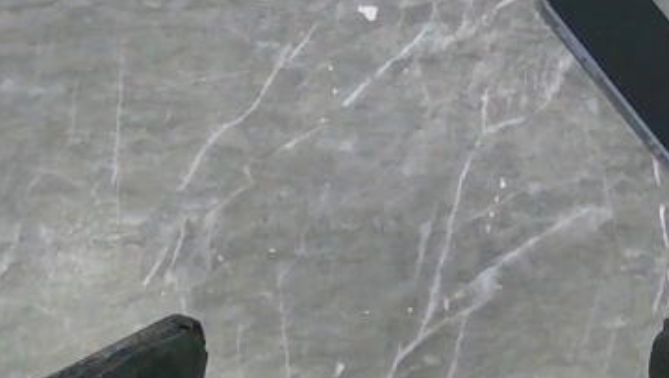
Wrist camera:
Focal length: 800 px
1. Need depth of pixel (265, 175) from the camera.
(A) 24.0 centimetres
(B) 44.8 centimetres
(B) 44.8 centimetres
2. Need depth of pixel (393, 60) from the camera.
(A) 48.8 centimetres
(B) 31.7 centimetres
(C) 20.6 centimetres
(A) 48.8 centimetres
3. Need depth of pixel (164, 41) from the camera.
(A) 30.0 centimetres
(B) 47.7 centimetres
(B) 47.7 centimetres
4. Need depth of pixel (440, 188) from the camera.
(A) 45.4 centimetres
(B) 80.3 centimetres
(A) 45.4 centimetres
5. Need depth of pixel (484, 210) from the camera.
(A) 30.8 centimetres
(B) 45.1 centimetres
(B) 45.1 centimetres
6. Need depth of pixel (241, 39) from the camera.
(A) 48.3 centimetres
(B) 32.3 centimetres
(A) 48.3 centimetres
